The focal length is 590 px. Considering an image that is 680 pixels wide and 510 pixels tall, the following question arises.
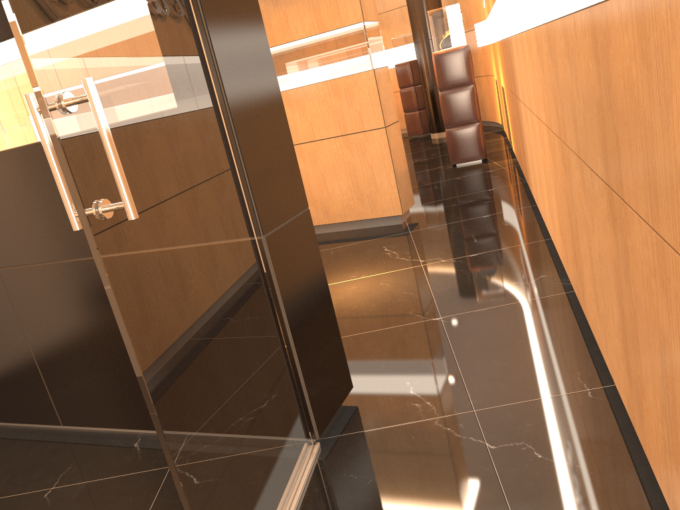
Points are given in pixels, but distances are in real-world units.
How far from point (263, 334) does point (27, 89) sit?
1391 millimetres

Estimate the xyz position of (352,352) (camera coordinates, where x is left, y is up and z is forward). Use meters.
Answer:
(-0.07, -0.53, 3.24)

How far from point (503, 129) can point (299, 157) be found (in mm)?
5703

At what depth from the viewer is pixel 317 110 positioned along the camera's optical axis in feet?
18.1

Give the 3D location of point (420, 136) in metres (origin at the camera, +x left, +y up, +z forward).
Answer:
(-1.65, 2.44, 12.12)

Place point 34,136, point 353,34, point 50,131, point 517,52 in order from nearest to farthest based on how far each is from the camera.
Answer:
point 50,131, point 34,136, point 517,52, point 353,34

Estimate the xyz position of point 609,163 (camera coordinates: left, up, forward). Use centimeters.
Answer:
(-78, 26, 169)

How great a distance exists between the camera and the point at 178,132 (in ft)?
5.71

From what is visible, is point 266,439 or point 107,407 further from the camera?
point 107,407

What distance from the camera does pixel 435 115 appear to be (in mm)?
11036

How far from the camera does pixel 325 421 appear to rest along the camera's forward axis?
8.13 feet

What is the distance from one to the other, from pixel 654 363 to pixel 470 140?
6.52 m

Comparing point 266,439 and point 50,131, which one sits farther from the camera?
point 266,439

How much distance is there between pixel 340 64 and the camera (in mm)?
5300

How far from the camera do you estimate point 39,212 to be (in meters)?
2.58

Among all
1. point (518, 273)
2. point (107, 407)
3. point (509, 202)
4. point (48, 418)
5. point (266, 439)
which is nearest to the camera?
point (266, 439)

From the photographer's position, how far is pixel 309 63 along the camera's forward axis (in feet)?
17.7

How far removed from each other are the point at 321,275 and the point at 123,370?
1036 millimetres

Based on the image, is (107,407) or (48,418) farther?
(48,418)

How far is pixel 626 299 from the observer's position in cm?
176

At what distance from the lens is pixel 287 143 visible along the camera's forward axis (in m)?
2.39

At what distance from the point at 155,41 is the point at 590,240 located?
1.72 metres

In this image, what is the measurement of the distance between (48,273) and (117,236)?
154 centimetres
